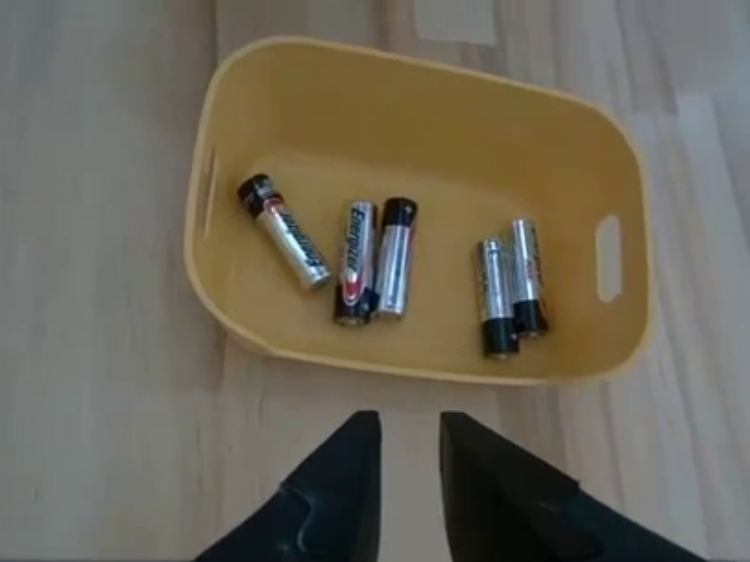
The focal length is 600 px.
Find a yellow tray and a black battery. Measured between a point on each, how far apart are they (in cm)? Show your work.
Yellow tray: pixel (364, 124), depth ≈ 23.4 cm
Black battery: pixel (355, 296), depth ≈ 23.0 cm
Gap across the image ≈ 6.7 cm
Depth gap = 23.4 - 23.0 = 0.4 cm
Distance = √(gap across the image² + depth gap²) = √(6.7² + 0.4²) = 6.7 cm
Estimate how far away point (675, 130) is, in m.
0.30
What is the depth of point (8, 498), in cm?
20.1
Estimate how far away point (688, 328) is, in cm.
27.5
